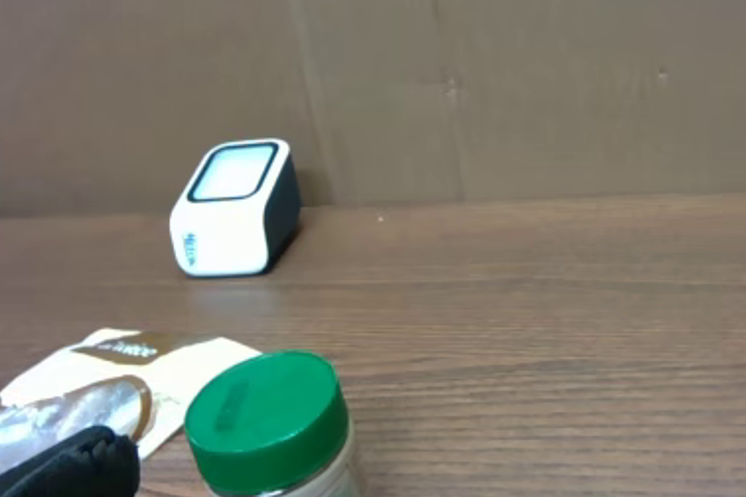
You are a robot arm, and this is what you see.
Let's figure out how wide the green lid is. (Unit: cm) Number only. 6
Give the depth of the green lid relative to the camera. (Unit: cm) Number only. 26
